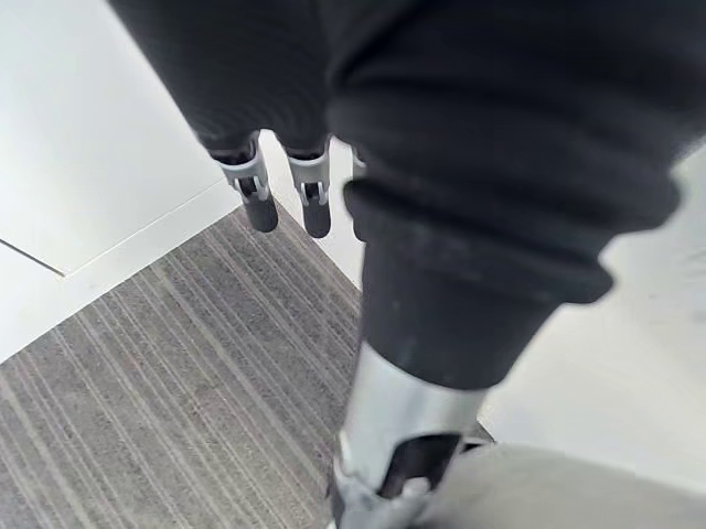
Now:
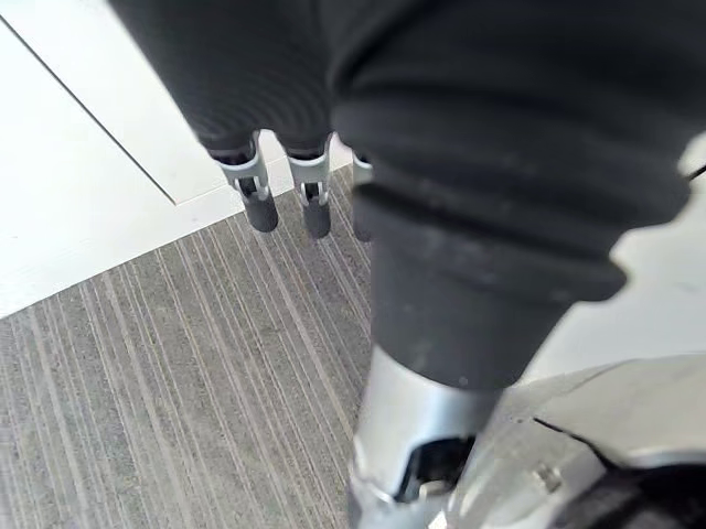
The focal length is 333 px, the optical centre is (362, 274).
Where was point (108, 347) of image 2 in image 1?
[16, 455]
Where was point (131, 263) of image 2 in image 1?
[26, 352]
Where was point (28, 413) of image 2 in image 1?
out of view
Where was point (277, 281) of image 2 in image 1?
[204, 332]
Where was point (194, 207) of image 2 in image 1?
[88, 273]
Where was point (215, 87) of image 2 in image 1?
on the gripper
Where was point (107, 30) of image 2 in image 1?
out of view
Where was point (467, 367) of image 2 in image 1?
on the gripper
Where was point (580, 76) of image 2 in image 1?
on the gripper
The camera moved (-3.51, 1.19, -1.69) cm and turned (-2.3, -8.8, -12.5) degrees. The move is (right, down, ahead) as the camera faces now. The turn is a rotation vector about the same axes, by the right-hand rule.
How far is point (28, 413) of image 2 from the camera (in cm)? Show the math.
Same point in image 1: out of view, so can't triangulate
Depth by eye ≈ 60.8 cm
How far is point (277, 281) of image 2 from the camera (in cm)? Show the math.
Same point in image 1: (204, 332)
Lens distortion: small
With the camera's turn undone = (204, 332) rotated by (2.3, 8.8, 12.5) degrees = (256, 287)
Shift in x = 256 − 277 = -21 px
Pixels from centre = 256 − 362 = -106 px
Depth = (focal length × move right − pixels from centre × move ahead) / shift = (333 × (-3.51) − (-106) × (-1.69)) / (-21) = (-1168.83 − 179.14) / (-21) = -1347.97 / (-21) = 64.2 cm
